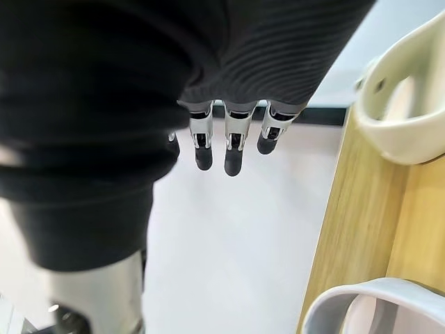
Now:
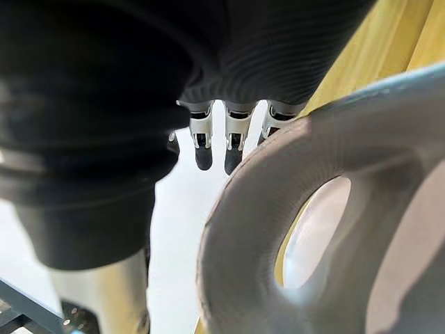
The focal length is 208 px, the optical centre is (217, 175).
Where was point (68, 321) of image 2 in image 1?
on the gripper
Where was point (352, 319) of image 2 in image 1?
out of view
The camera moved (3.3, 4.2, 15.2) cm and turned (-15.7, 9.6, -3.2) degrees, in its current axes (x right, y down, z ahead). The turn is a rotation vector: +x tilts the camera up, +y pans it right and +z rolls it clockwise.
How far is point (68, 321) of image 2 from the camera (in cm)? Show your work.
Same point in image 1: it moves with the camera, so can't triangulate
Depth by eye ≈ 5.9 cm
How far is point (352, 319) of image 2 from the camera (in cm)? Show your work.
Same point in image 1: out of view, so can't triangulate
Depth by eye ≈ 11.8 cm
